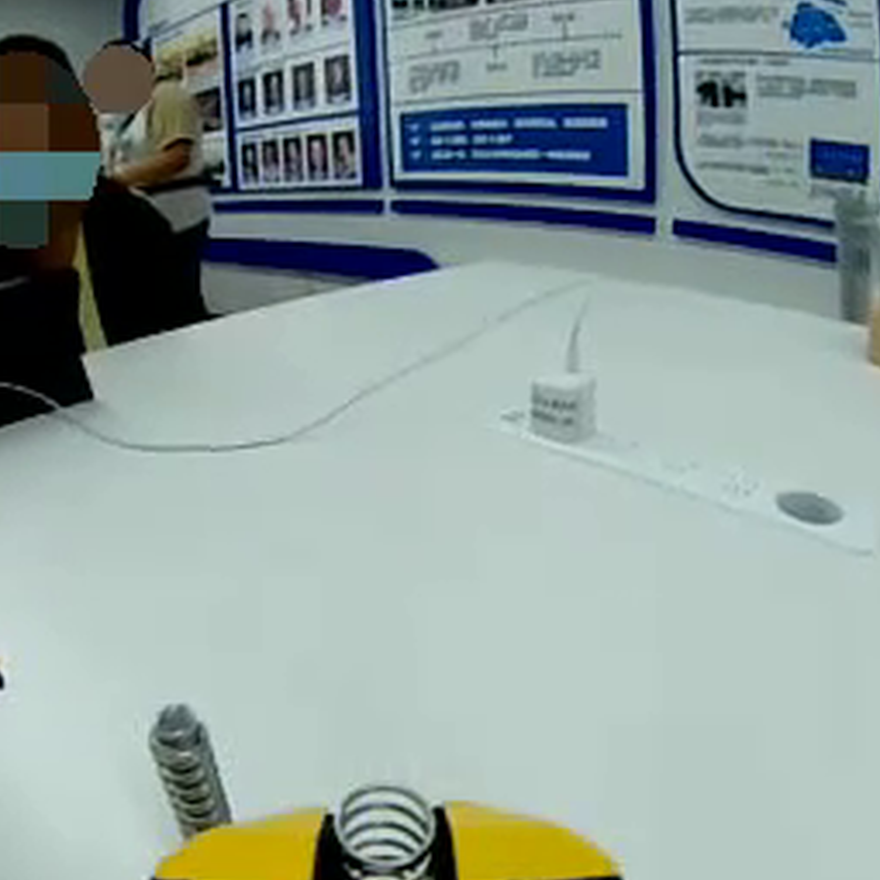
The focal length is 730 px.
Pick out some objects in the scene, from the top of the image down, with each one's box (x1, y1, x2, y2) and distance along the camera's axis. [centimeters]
white power adapter: [531, 300, 597, 442], 44.6 cm
white power strip: [500, 411, 880, 556], 33.8 cm

